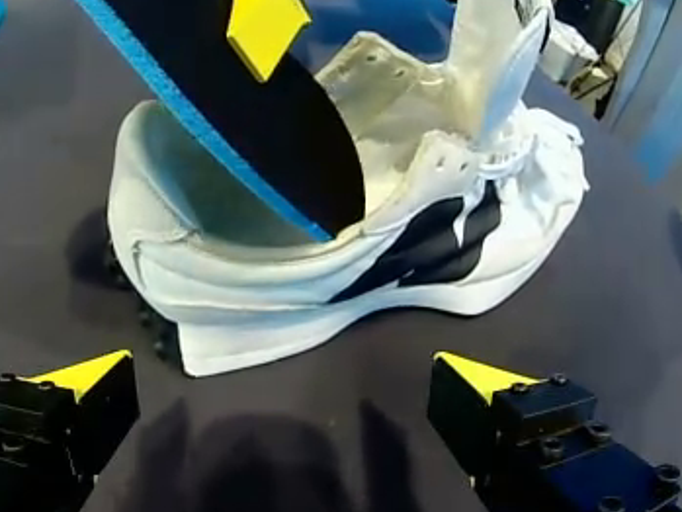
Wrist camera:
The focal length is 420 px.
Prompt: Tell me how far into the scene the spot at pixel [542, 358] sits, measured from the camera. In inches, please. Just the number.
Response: 8.7

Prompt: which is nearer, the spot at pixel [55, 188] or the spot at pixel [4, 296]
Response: spot at pixel [4, 296]

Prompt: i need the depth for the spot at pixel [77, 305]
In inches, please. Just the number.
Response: 7.8

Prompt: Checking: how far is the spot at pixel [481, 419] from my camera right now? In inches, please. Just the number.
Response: 3.4

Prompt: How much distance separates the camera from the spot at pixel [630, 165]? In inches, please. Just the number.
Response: 13.5

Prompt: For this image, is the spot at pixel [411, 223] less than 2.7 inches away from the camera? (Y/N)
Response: N.

